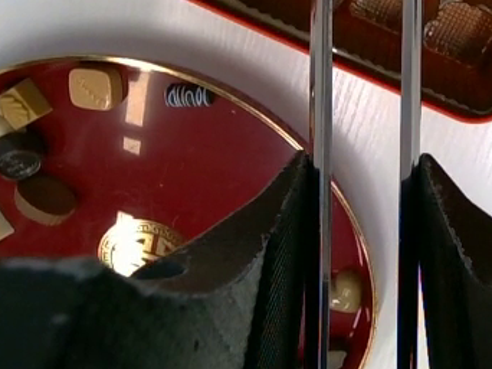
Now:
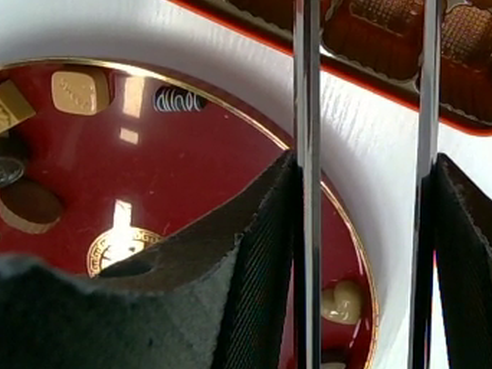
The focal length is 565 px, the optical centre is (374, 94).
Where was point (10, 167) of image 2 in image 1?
[28, 161]
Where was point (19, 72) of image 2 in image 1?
[38, 70]
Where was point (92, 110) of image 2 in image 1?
[107, 105]
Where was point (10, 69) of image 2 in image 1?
[31, 67]
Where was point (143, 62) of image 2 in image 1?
[155, 59]
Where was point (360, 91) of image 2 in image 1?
[360, 84]
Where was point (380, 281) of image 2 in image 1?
[379, 271]
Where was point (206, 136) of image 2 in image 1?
[214, 130]
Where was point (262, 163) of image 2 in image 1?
[271, 158]
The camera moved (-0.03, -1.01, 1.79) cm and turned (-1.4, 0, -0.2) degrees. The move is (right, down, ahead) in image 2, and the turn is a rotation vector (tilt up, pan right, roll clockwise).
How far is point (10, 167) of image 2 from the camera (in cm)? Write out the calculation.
Same point in image 1: (28, 161)
Lens distortion: small
Without the rotation = (28, 161) rotated by (1.4, 0, 0.2) degrees = (29, 146)
Parallax in y = 146 − 167 = -21 px
Pixels from centre = 146 − 94 = 52 px
Depth = (focal length × move down − pixels from centre × move ahead) / parallax = (565 × (-1.01) − 52 × 1.79) / (-21) = (-570.65 − 93.08) / (-21) = -663.73 / (-21) = 31.6 cm
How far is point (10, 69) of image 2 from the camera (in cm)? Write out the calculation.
Same point in image 1: (31, 67)
Lens distortion: small
Without the rotation = (31, 67) rotated by (1.4, 0, 0.2) degrees = (31, 52)
Parallax in x = 31 − 10 = 21 px
Pixels from centre = 31 − 374 = -343 px
Depth = (focal length × move right − pixels from centre × move ahead) / parallax = (565 × (-0.03) − (-343) × 1.79) / 21 = (-16.95 − (-613.97)) / 21 = 597.02 / 21 = 28.4 cm
